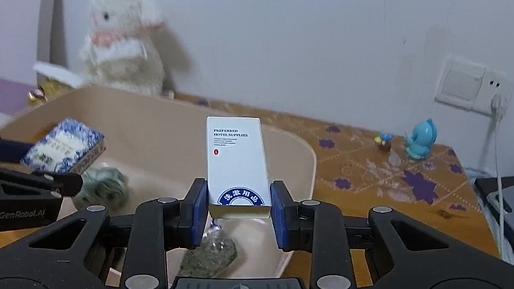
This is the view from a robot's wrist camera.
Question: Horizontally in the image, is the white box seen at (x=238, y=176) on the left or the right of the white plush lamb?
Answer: Right.

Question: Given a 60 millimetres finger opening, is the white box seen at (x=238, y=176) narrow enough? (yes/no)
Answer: Yes.

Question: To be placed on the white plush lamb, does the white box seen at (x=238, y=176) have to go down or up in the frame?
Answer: Up.

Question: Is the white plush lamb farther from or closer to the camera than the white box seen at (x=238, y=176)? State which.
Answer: Farther.

